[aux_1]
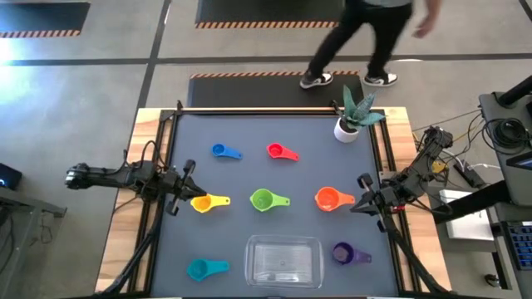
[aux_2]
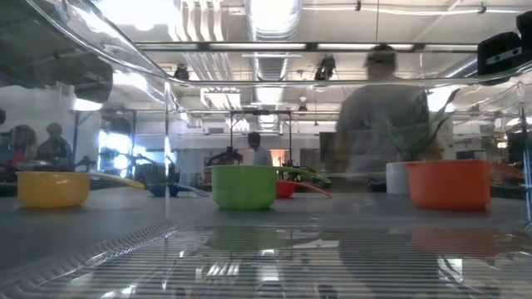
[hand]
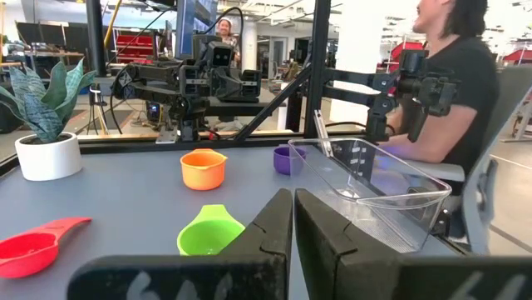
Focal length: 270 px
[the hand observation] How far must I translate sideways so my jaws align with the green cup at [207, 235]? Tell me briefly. Roughly 86mm to the left.
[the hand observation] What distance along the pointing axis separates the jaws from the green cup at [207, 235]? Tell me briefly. Close to 184mm.
